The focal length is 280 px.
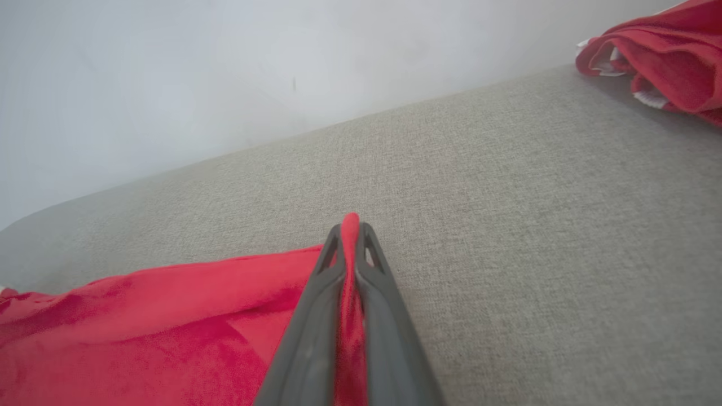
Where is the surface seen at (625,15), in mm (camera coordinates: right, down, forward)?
(316, -251, 308)

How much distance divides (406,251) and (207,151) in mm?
461

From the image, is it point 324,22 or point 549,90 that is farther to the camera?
point 324,22

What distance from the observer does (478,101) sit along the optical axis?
0.238 meters

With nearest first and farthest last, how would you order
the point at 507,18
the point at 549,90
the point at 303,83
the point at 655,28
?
1. the point at 655,28
2. the point at 549,90
3. the point at 507,18
4. the point at 303,83

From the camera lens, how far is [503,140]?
0.613 feet

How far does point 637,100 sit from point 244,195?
302 mm

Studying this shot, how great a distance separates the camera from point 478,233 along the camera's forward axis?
0.145 m

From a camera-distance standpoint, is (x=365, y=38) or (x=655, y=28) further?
(x=365, y=38)

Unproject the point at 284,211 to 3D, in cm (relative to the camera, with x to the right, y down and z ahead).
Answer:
(-5.8, -1.0, 20.8)

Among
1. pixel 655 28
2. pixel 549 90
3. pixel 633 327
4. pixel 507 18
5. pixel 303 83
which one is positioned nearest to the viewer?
pixel 633 327

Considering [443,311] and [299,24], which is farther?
[299,24]

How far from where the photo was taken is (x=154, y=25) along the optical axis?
0.343m

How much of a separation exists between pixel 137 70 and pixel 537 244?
0.529 m

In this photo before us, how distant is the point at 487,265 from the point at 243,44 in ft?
1.325

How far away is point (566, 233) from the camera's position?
131 mm

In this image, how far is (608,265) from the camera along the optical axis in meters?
0.116

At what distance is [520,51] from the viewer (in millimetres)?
348

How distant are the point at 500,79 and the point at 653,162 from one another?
28.6cm

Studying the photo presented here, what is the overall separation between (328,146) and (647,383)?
0.252 m

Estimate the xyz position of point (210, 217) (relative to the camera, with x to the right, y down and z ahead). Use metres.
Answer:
(-0.131, -0.006, 0.238)

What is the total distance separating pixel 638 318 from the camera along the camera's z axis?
0.101 m

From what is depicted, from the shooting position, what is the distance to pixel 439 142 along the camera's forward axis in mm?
208
